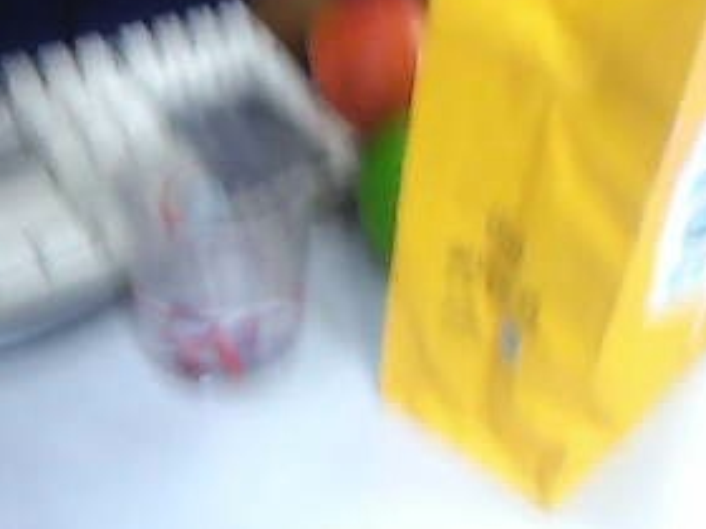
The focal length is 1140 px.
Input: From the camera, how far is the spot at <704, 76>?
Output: Roughly 12.4 in
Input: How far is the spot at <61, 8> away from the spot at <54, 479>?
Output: Roughly 11.1 in
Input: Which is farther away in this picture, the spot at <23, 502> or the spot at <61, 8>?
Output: The spot at <61, 8>
